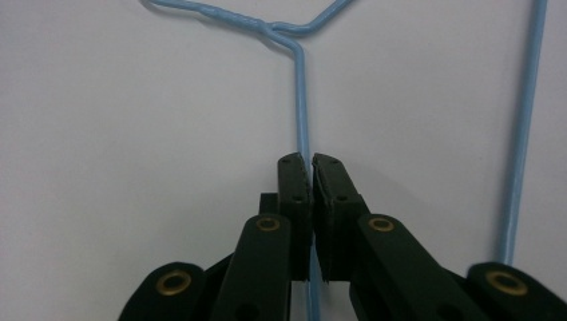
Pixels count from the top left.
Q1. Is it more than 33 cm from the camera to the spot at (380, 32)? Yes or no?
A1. No

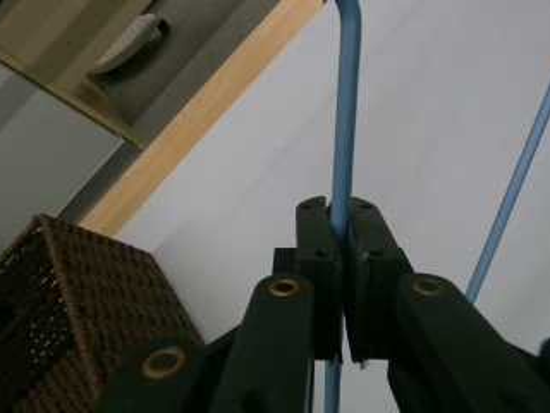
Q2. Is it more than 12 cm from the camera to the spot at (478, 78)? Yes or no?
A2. Yes

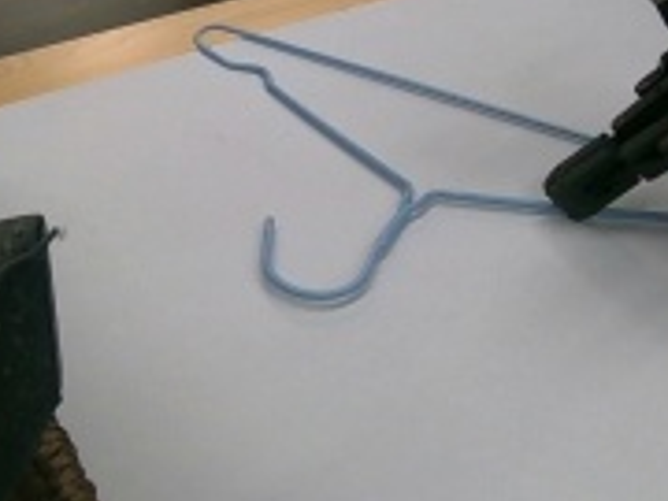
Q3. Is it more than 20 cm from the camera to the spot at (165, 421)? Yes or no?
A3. Yes

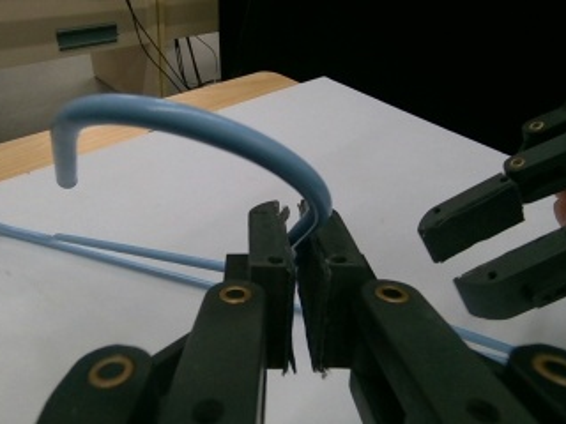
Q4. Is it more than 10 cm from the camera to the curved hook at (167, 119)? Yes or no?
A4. No

